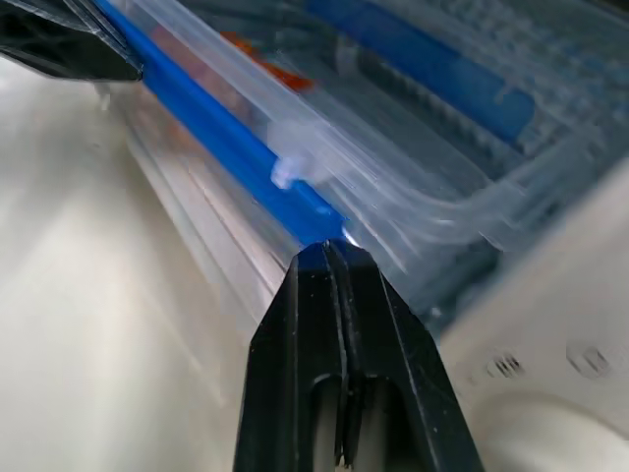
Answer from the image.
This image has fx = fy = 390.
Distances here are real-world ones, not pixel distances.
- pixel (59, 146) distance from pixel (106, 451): 6.6 inches
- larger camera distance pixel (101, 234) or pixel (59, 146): Pixel (59, 146)
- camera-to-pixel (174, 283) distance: 6.9 inches
